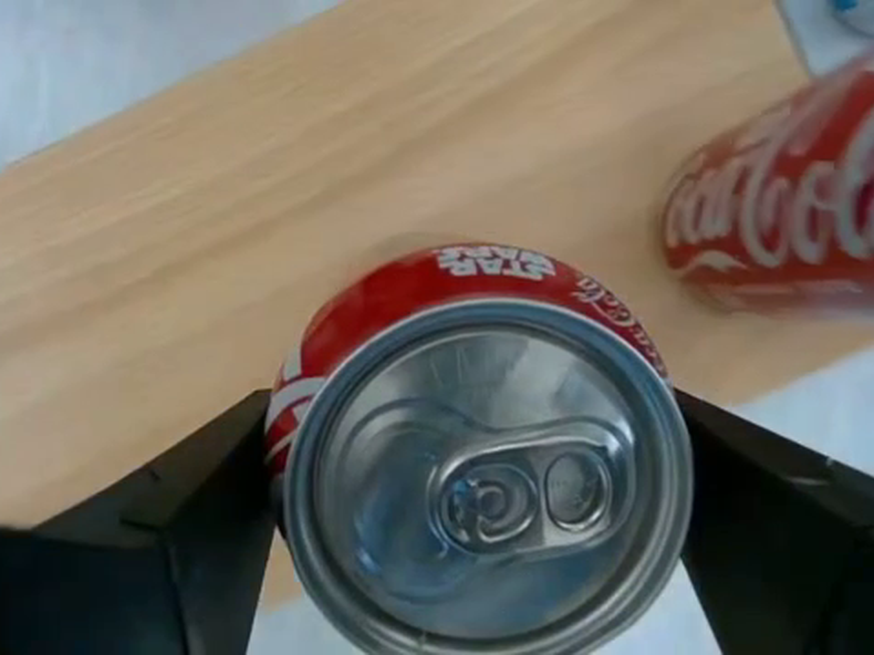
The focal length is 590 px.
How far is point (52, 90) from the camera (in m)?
0.273
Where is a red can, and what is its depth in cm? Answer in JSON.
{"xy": [831, 214], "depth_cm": 12.3}
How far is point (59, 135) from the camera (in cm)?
27.3
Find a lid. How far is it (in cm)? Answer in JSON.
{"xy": [497, 502], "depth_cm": 8.2}
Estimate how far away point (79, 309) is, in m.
0.227
